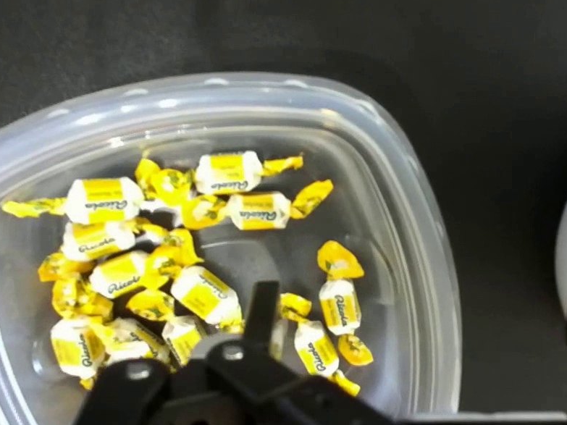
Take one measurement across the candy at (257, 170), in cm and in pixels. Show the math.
True size ≈ 4.2 cm
Edges: (194, 176), (300, 167)
Size in pixels = √((300 - 194)² + (176 - 167)²) = 106 px
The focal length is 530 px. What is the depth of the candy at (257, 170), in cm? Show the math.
Distance from the camera = focal length × true size / size in pixels = 530 × 4.2 / 106 = 21.0 cm
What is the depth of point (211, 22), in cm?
20.5
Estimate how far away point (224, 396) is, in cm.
11.0
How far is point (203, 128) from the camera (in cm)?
19.4
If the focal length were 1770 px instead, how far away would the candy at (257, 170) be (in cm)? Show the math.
Distance from the camera = focal length × true size / size in pixels = 1770 × 4.2 / 106 = 70.1 cm
